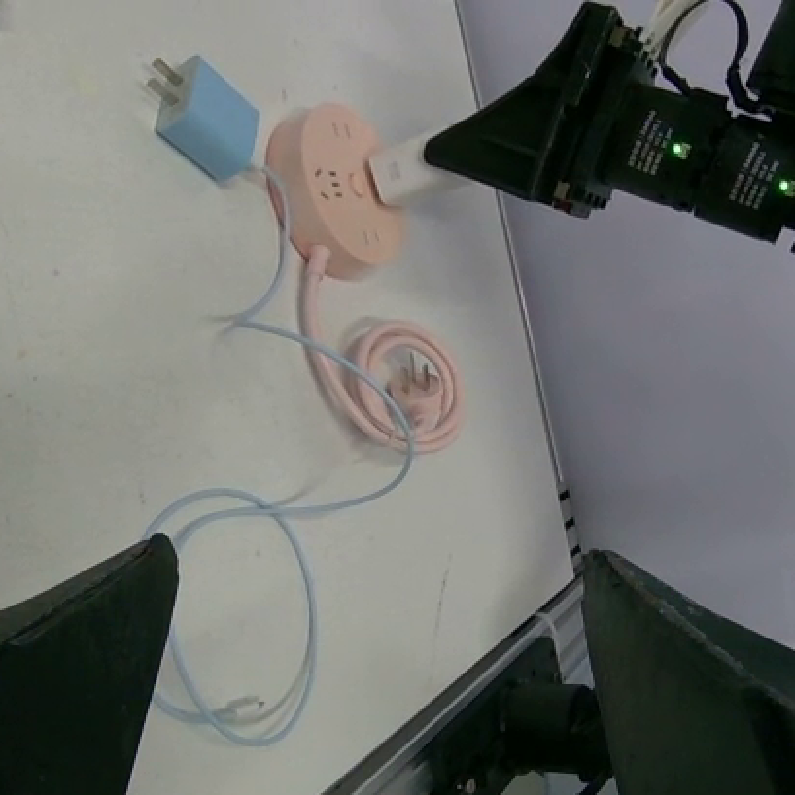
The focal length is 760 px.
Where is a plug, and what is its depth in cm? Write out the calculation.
Position in the image: (208, 121)
Edges: (159, 78), (251, 159)
Size in the image = √((251 - 159)² + (159 - 78)²) = 123 px
Actual size ≈ 5.9 cm
Depth = focal length × actual size / size in the image = 760 × 5.9 / 123 = 36.5 cm
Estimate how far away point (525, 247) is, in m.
0.789
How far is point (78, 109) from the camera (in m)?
0.342
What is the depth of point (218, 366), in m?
0.393
